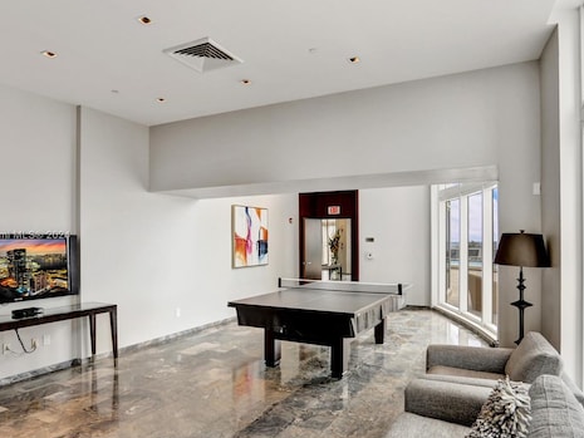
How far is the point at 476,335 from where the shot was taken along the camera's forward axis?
20.6ft

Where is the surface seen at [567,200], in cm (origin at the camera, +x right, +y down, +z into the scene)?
(218, -15, 307)

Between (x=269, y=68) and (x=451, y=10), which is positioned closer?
(x=451, y=10)

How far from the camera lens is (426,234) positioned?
28.8ft

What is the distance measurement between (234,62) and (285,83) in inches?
27.5

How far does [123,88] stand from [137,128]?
153cm

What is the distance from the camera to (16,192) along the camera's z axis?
4.68 m

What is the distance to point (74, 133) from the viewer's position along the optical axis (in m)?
5.30

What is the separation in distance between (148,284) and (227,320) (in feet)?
6.41

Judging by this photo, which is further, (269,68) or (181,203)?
(181,203)

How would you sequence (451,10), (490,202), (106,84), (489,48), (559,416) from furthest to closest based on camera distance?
(490,202) → (106,84) → (489,48) → (451,10) → (559,416)

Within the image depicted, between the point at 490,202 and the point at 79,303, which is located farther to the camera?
the point at 490,202

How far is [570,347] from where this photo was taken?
118 inches

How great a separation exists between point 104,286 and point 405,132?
170 inches

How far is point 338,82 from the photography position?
4408 mm

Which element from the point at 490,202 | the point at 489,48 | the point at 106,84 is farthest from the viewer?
the point at 490,202

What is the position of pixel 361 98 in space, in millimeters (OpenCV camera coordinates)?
(799, -1378, 4620)

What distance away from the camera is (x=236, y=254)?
25.2 feet

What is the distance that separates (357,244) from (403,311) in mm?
2012

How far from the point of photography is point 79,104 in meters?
5.25

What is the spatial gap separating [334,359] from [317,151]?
2.44 m

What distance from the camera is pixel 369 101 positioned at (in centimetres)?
457

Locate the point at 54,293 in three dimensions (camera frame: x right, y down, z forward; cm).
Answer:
(-281, 89, 486)
